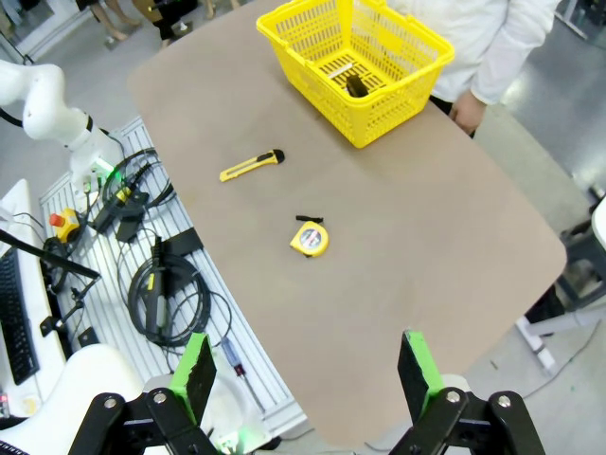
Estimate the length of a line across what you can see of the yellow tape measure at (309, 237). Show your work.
Actual size ~ 7.1 cm
Edges: (307, 256), (312, 218)
Size in pixels = sqrt((312 - 307)**2 + (256 - 218)**2) = 38 px
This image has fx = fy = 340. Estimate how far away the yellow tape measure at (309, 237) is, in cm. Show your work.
Depth = focal length * actual size / size in pixels = 340 * 7.1 / 38 = 63.5 cm
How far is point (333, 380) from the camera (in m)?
0.55
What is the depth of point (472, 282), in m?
0.57
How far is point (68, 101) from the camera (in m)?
2.38
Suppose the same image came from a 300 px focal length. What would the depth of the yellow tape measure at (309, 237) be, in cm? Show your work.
Depth = focal length * actual size / size in pixels = 300 * 7.1 / 38 = 56.1 cm
